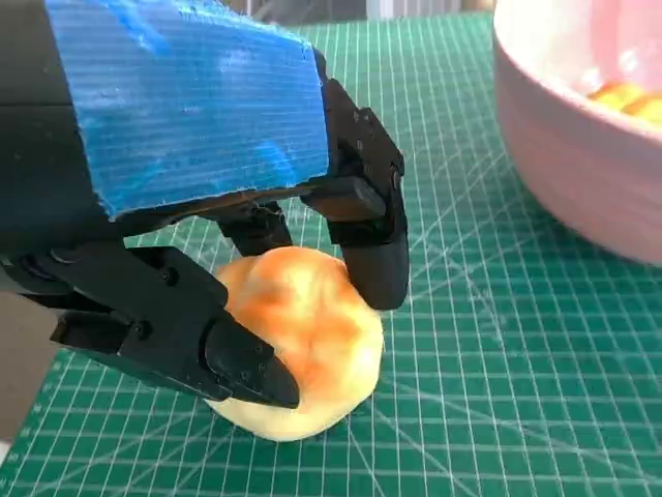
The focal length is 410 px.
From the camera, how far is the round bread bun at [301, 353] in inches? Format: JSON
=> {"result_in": 5.4}
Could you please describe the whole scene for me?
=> A black robotic gripper with blue tape on it is closed around a round, golden-brown bun-like item. It is over a green mat marked with white grid lines. A pink bowl with some orange-yellow items inside sits at the right.
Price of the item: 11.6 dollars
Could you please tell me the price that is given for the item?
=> 11.6 dollars
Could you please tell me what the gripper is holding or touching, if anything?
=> A round, golden-brown bun-like item
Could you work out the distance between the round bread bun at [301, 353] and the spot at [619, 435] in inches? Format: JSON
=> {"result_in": 4.8}
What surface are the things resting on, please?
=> A green mat with white grid lines
